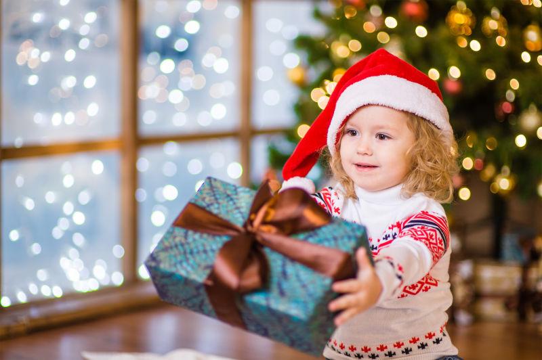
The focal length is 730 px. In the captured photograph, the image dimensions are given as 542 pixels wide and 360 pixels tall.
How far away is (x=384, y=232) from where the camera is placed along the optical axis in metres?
1.52

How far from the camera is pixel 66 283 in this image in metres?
3.12

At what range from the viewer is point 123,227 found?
3350mm

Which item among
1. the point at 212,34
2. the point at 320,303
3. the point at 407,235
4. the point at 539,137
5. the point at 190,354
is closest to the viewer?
the point at 320,303

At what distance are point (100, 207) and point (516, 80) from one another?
6.09ft

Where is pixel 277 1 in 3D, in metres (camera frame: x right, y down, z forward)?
(0.04, -1.00, 4.08)

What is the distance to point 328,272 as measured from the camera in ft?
3.84

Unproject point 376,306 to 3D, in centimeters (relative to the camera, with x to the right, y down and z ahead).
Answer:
(22, 26, 151)

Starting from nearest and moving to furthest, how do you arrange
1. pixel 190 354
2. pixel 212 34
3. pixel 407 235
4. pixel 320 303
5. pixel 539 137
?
pixel 320 303 → pixel 407 235 → pixel 190 354 → pixel 539 137 → pixel 212 34

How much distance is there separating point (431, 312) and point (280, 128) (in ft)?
8.84

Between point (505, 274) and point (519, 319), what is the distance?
21cm

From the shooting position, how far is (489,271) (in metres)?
3.42

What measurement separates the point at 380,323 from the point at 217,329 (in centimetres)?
160

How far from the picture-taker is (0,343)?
2695 millimetres

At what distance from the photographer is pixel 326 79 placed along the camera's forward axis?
3316 mm

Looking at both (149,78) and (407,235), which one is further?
(149,78)

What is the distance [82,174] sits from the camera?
3.10 m

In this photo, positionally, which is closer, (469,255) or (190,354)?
(190,354)

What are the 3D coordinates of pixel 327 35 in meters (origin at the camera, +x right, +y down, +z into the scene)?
(0.27, -0.68, 3.43)

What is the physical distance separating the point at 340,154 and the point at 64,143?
1.70 meters

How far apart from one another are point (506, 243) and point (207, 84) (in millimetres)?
1721

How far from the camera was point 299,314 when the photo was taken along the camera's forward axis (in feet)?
3.78

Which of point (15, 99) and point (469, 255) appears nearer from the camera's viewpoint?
point (15, 99)
